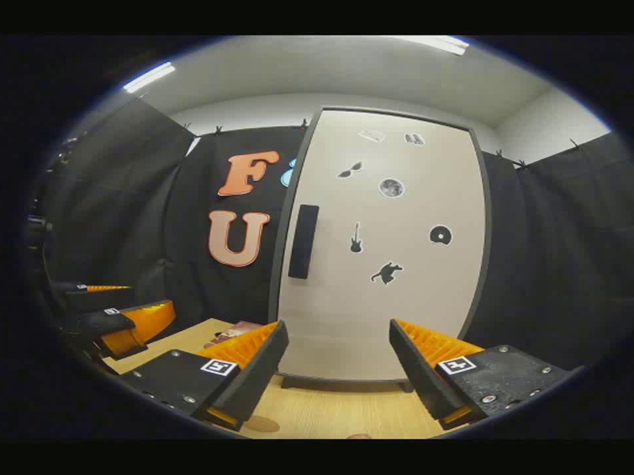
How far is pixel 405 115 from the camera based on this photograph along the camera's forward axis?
1.268 feet

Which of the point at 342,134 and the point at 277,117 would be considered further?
the point at 277,117

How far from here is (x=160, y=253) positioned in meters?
0.878

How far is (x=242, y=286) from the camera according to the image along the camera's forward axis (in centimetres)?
96.0

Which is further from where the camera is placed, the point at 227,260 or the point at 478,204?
the point at 227,260

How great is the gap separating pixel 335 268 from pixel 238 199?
0.825m

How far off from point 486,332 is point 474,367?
120.7 centimetres

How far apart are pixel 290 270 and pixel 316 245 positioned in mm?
66

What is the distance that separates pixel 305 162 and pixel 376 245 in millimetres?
224

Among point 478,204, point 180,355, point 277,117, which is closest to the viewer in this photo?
point 180,355

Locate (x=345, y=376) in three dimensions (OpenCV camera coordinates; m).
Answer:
(0.052, 0.329, 0.346)

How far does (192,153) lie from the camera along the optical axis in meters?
1.047

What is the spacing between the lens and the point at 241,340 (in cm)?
10.7

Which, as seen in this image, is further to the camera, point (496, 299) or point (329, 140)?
point (496, 299)

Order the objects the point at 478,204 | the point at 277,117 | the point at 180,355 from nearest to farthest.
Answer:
the point at 180,355
the point at 478,204
the point at 277,117

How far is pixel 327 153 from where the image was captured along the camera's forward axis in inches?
15.18

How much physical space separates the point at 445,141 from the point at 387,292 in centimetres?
39.3

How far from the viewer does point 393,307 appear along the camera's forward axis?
1.094 ft

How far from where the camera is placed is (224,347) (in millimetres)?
95

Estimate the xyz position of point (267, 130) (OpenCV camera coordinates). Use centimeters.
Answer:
(-30.6, -71.0, 106.1)

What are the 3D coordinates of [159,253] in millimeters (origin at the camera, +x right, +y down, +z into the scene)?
(-829, 87, 869)

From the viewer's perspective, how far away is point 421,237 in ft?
1.108

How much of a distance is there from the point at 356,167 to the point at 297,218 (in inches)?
6.16
